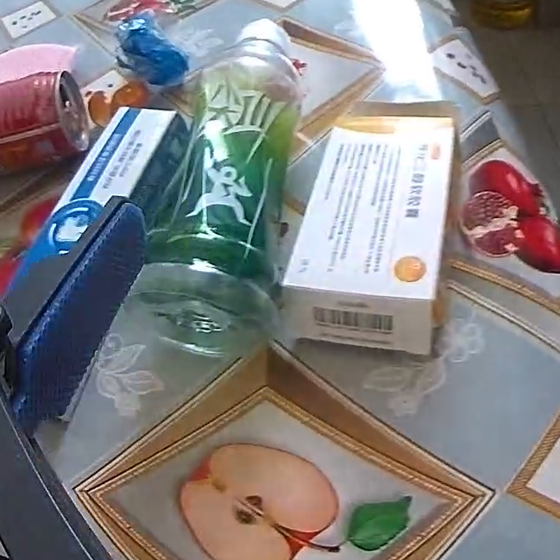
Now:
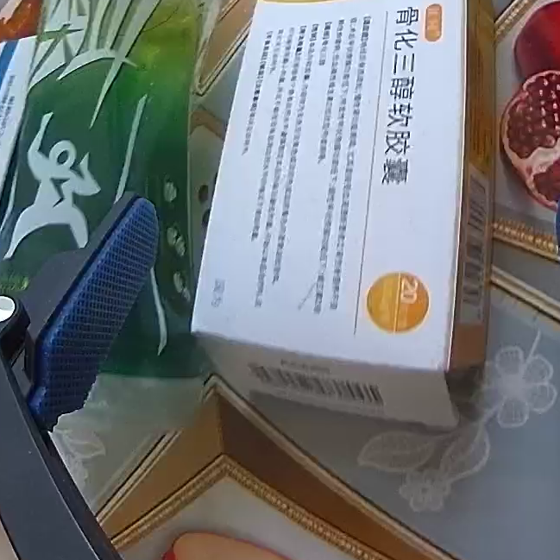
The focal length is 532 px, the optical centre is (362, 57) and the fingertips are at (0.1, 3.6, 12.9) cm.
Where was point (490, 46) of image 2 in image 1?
[458, 173]
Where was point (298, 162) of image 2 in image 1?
[359, 205]
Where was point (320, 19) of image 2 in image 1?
[374, 141]
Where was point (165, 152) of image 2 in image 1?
[277, 190]
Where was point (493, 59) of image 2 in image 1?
[458, 182]
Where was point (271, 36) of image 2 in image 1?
[343, 145]
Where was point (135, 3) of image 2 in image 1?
[270, 107]
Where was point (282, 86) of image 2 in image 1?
[350, 170]
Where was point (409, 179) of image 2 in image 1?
[419, 217]
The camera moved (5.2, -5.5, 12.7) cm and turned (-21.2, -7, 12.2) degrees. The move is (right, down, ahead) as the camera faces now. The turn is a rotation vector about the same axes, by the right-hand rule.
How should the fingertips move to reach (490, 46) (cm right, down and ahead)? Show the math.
Match in image 1: (458, 173)
Lens distortion: small
Corrected for the turn = (458, 173) rotated by (21.2, 7, -12.2) degrees = (529, -55)
Disparity in y = -55 − 46 = -101 px
Pixels from centre = -55 − 57 = -112 px
Depth = (focal length × move down − pixels from centre × move ahead) ÷ disparity = (532 × (-5.5) − (-112) × 12.7) ÷ (-101) = (-2926 − (-1422.4)) ÷ (-101) = -1503.6 ÷ (-101) = 14.9 cm
Right of the camera = (x − centre x) × depth ÷ focal length = (490 − 362) × 14.9 ÷ 532 = 3.6 cm
Down from the camera = (y − centre y) × depth ÷ focal length = (46 − 57) × 14.9 ÷ 532 = -0.3 cm
Offset = (right, down, depth) − fingertips = (3.6, -0.3, 14.9) − (0.1, 3.6, 12.9) = (3.5, -3.9, 2.0) cm
Between the fingers? no
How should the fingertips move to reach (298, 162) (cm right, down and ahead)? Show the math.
Match in image 1: (359, 205)
Lens distortion: small
Corrected for the turn = (359, 205) rotated by (21.2, 7, -12.2) degrees = (434, -4)
Disparity in y = -4 − 162 = -166 px
Pixels from centre = -4 − 57 = -61 px
Depth = (focal length × move down − pixels from centre × move ahead) ÷ disparity = (532 × (-5.5) − (-61) × 12.7) ÷ (-166) = (-2926 − (-774.7)) ÷ (-166) = -2151.3 ÷ (-166) = 13.0 cm
Right of the camera = (x − centre x) × depth ÷ focal length = (298 − 362) × 13.0 ÷ 532 = -1.6 cm
Down from the camera = (y − centre y) × depth ÷ focal length = (162 − 57) × 13.0 ÷ 532 = 2.6 cm
Offset = (right, down, depth) − fingertips = (-1.6, 2.6, 13.0) − (0.1, 3.6, 12.9) = (-1.7, -1.0, 0.1) cm
Between the fingers? yes
